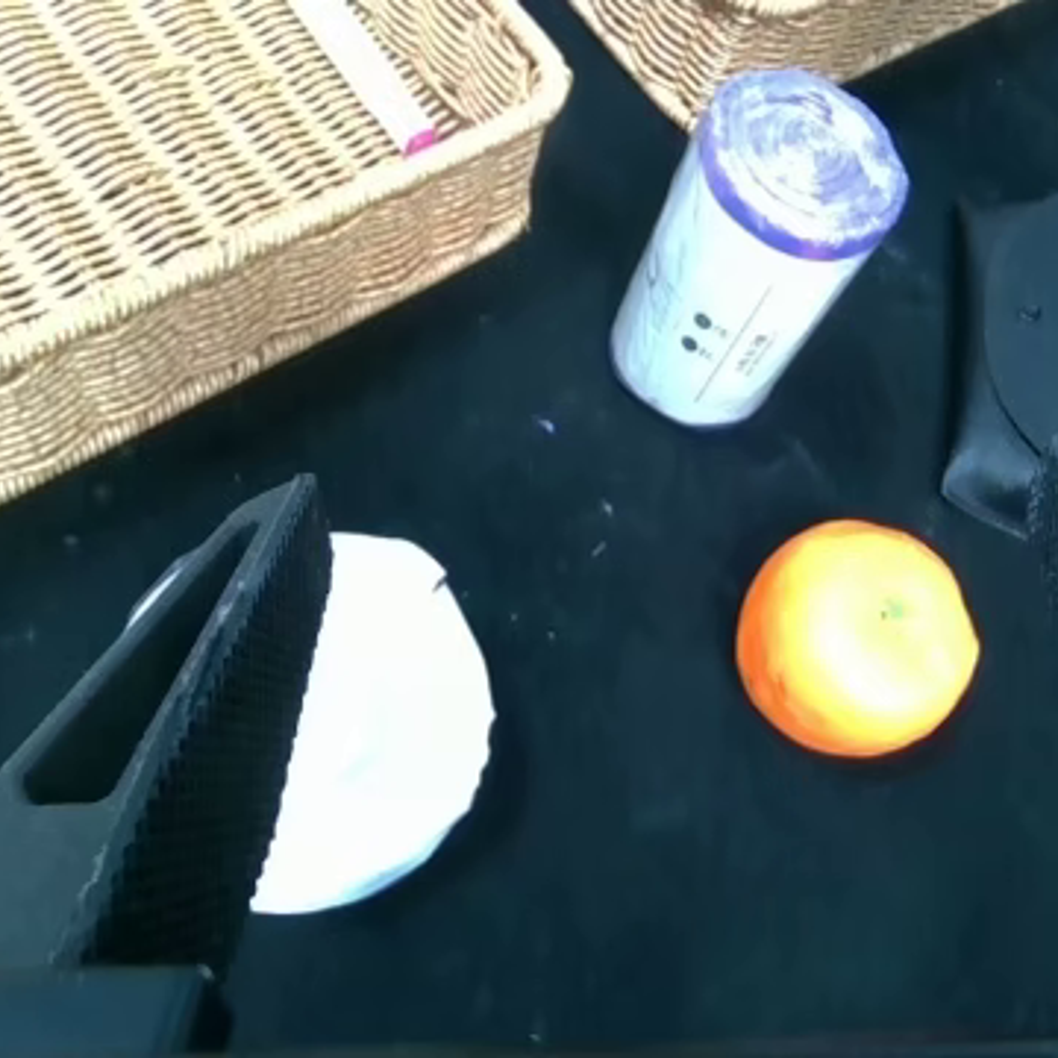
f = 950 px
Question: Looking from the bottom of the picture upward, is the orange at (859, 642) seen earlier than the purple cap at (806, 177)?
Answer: yes

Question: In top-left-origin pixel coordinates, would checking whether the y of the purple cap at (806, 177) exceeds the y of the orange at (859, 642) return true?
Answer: no

